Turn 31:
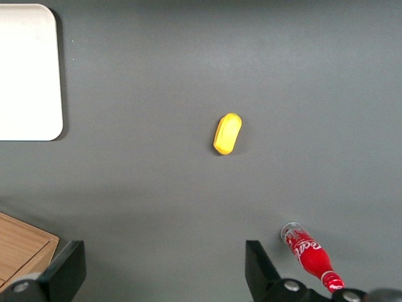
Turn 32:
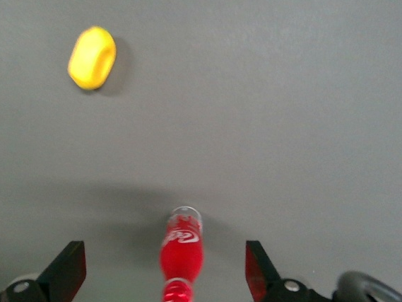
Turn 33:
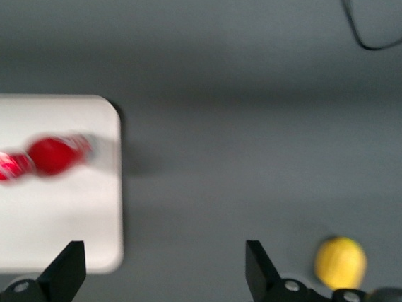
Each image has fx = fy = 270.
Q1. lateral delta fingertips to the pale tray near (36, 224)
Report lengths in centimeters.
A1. Left: 21.3 centimeters

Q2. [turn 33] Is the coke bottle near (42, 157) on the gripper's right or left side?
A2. Left

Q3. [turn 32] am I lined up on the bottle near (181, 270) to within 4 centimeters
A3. No

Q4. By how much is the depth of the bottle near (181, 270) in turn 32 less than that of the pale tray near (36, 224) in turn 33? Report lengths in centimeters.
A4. 14.4 centimeters

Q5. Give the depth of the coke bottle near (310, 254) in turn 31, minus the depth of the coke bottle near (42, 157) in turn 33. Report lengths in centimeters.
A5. 20.4 centimeters

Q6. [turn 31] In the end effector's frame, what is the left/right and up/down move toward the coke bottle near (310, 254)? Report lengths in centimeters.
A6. Right: 24.3 centimeters, down: 17.0 centimeters

